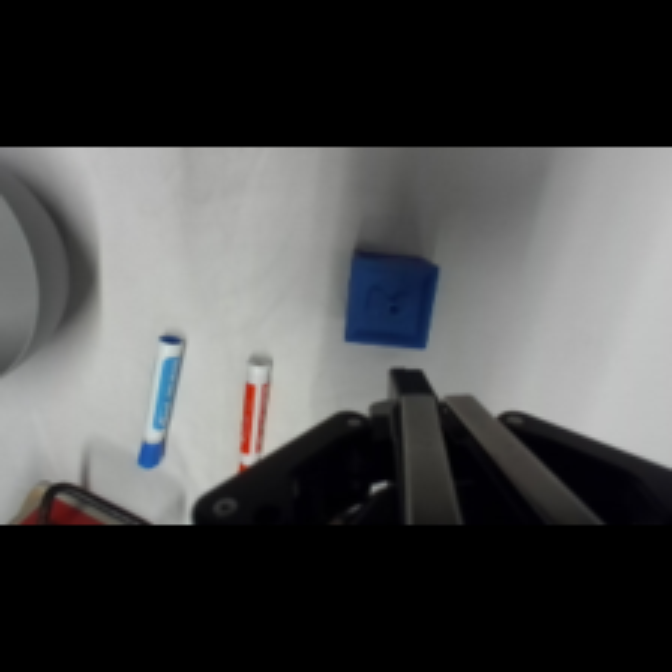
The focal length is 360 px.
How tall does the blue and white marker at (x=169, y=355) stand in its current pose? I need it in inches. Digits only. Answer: 0.6
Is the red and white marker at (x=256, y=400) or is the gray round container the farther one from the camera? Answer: red and white marker
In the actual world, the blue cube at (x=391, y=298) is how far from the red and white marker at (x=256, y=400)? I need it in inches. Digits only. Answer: 5.4
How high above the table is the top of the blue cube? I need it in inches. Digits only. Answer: 2.1
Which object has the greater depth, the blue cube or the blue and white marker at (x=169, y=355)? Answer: blue and white marker
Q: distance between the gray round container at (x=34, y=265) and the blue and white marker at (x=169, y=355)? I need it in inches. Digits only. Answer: 3.9
